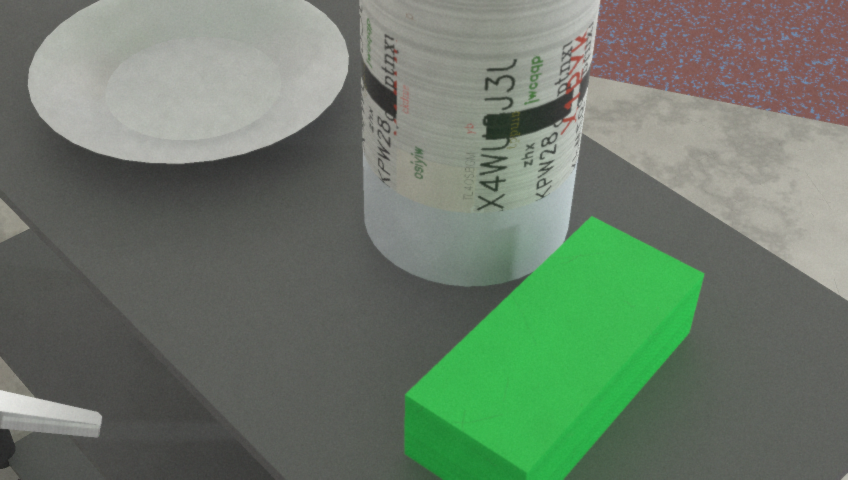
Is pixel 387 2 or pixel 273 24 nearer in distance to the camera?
pixel 387 2

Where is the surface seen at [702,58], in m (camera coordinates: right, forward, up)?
(0.534, 2.281, 0.348)

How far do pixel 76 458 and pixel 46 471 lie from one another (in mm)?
22

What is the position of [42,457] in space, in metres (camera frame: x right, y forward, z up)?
(-0.271, 0.845, -0.154)

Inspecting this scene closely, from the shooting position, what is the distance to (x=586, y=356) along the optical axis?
1.348 ft

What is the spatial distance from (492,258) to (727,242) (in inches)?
4.16

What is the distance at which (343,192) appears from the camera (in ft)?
1.707

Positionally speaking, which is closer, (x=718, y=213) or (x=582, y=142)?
(x=582, y=142)

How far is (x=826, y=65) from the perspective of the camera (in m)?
2.272

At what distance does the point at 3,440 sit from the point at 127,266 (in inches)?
16.02

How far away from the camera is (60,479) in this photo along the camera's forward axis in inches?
32.76

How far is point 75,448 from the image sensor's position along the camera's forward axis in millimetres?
851

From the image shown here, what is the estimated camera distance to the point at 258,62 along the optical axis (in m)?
0.583

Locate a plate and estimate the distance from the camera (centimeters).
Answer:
(187, 76), 57.3 centimeters

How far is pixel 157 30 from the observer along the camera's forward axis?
595 mm

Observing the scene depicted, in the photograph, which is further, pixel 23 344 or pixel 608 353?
pixel 23 344

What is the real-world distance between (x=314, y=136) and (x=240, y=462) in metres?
0.191

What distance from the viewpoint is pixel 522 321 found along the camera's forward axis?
422mm
